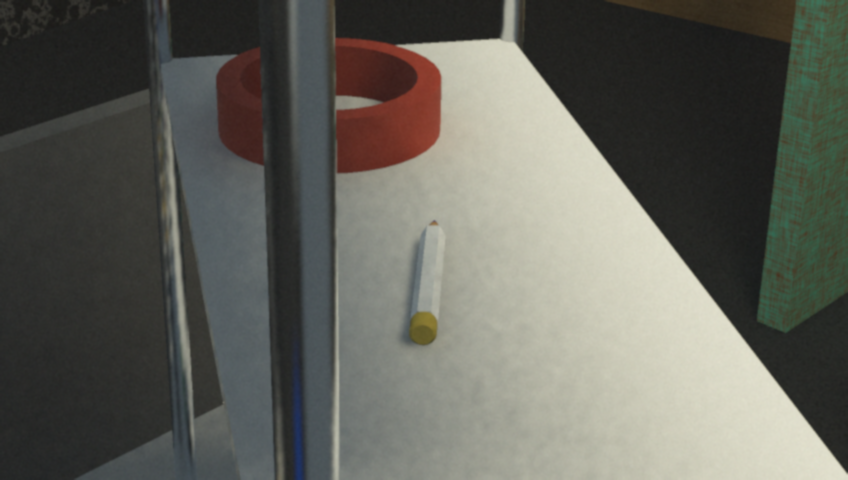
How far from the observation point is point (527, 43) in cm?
387.4

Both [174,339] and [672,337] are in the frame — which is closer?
[672,337]

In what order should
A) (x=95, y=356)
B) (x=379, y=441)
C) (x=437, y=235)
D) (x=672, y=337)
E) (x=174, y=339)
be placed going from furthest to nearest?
(x=95, y=356)
(x=174, y=339)
(x=437, y=235)
(x=672, y=337)
(x=379, y=441)

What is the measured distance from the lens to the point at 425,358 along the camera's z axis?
1.726 ft

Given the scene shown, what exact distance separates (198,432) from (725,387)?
21.85 inches

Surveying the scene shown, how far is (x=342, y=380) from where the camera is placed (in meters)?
0.513

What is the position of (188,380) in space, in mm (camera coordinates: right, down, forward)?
(-124, 74, 847)

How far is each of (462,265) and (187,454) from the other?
13.08 inches

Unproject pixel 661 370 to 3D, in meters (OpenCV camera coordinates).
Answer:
(0.077, 0.042, 0.521)

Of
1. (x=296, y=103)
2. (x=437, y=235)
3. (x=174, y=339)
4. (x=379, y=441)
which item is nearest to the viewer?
(x=296, y=103)

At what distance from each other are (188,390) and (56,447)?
259 millimetres

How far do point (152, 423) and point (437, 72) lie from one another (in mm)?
521

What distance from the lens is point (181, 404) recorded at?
2.793ft

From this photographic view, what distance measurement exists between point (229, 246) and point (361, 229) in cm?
5.1

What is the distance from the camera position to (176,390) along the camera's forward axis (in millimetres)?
847

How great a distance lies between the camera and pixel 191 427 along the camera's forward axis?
861 millimetres

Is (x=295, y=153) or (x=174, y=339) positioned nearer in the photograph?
(x=295, y=153)

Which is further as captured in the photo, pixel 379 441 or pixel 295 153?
pixel 379 441

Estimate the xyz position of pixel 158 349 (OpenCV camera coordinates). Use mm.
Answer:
(-184, 76, 1112)

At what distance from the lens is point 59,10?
3925 millimetres

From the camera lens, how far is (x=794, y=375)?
2525 millimetres

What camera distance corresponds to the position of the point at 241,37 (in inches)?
152.87

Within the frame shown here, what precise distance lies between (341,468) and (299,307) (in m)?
0.206
